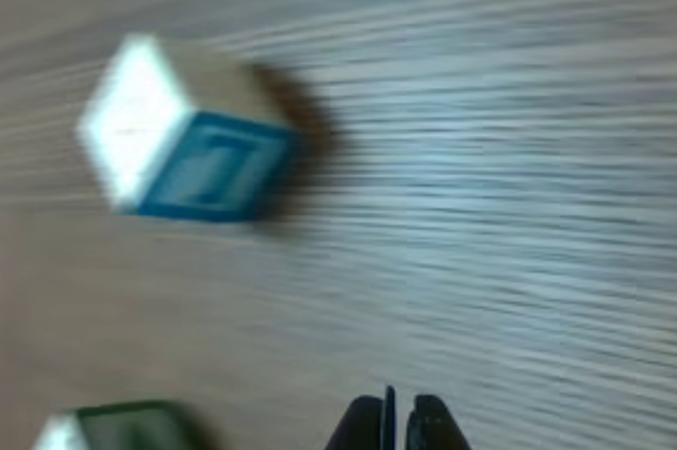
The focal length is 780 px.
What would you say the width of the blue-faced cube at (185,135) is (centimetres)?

Approximately 4.5 cm.

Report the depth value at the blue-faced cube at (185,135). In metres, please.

Approximately 0.161 m.

